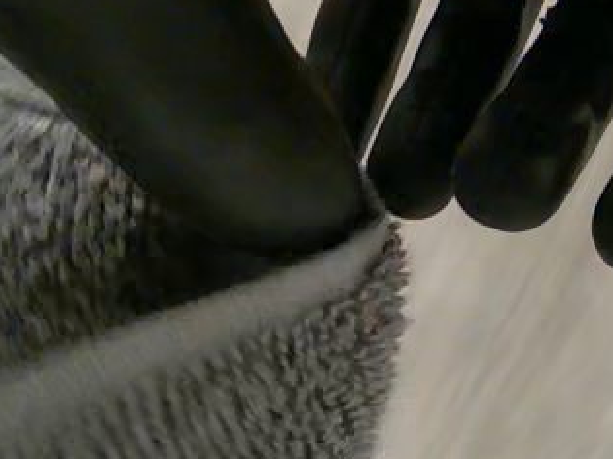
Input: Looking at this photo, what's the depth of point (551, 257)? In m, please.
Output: 0.607 m.
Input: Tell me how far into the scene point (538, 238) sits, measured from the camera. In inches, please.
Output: 24.3 in.
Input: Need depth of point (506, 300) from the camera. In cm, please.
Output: 61.9 cm.
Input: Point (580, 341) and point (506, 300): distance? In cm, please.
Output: 7.0 cm.
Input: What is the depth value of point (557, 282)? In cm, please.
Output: 60.0 cm.
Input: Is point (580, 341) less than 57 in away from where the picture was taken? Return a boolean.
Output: True
